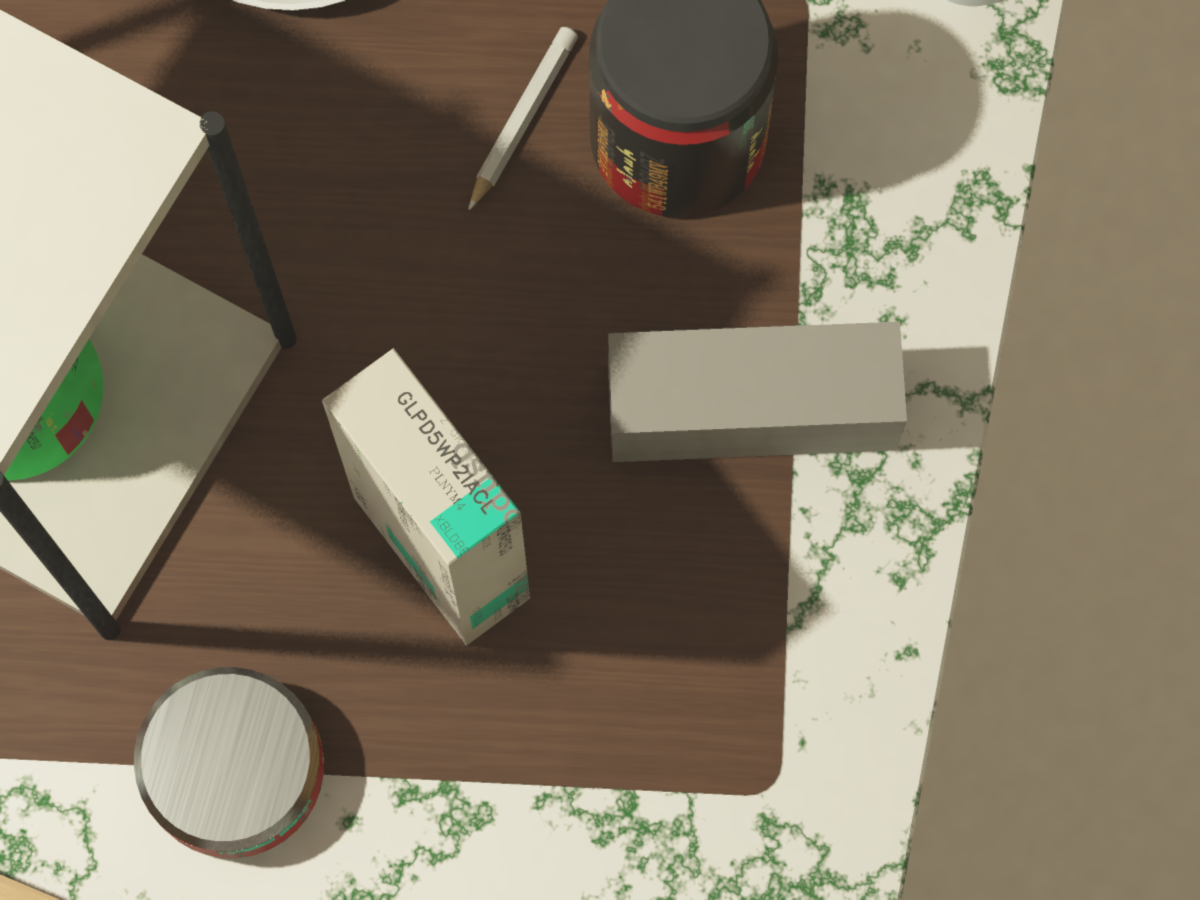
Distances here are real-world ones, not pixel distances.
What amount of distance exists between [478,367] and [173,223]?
16.6cm

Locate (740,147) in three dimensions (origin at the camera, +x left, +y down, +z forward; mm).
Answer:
(-65, -140, 1470)

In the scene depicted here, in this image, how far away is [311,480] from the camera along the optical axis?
151.4cm

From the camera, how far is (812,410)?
4.808ft

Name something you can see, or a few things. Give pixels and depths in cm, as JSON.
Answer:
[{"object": "pencil", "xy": [523, 112], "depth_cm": 155.0}, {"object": "can", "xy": [229, 762], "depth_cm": 144.6}]

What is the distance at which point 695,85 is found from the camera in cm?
142.4

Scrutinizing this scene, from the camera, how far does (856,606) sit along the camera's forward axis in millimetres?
1500

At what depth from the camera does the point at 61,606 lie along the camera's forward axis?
149.9cm

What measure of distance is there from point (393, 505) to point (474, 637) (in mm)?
147

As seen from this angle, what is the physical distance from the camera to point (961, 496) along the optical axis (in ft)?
4.963

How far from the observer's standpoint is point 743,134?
4.773 feet

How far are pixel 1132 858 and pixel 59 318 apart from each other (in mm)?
1236

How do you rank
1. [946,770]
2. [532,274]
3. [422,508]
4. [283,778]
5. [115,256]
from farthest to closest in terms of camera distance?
[946,770], [532,274], [283,778], [422,508], [115,256]

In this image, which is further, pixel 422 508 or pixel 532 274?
pixel 532 274

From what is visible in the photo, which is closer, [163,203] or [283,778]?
[163,203]

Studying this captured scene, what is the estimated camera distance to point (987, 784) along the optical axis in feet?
7.433

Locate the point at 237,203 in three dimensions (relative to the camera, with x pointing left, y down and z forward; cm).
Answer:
(15.1, -10.3, 131.9)

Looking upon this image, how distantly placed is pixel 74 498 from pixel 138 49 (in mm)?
233
